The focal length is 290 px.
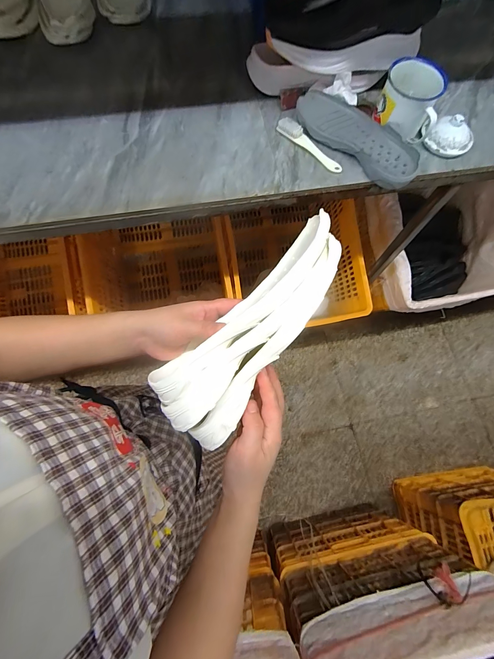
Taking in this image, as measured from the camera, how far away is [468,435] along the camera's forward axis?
1.304 m

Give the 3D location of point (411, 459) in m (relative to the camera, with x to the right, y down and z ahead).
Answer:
(0.721, 0.567, 1.243)

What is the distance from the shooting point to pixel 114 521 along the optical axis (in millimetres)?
222

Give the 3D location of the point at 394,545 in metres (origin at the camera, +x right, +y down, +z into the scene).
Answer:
(0.424, 0.624, 0.816)

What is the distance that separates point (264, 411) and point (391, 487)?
1.210 m

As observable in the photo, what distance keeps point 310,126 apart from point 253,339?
55.8 cm

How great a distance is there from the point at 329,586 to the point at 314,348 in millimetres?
901

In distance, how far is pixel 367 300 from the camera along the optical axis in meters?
1.021

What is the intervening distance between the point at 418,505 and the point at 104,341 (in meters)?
1.278

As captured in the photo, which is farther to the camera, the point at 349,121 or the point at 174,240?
the point at 174,240

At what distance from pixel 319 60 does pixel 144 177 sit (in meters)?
0.411

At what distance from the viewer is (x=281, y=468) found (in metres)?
1.230

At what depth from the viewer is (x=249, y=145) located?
58.9 centimetres

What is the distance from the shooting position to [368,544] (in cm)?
83.6

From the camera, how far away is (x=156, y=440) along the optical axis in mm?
438

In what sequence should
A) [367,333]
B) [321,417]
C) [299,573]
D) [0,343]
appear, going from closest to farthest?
[0,343]
[299,573]
[321,417]
[367,333]

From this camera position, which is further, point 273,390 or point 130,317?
point 130,317

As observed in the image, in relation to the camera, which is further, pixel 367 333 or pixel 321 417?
pixel 367 333

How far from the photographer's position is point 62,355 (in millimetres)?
344

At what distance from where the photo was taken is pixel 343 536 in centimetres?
94.3

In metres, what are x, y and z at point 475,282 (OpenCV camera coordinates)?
(0.967, -0.200, 1.219)

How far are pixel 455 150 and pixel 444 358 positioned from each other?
108.8 cm

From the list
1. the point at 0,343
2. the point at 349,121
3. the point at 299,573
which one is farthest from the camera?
the point at 299,573
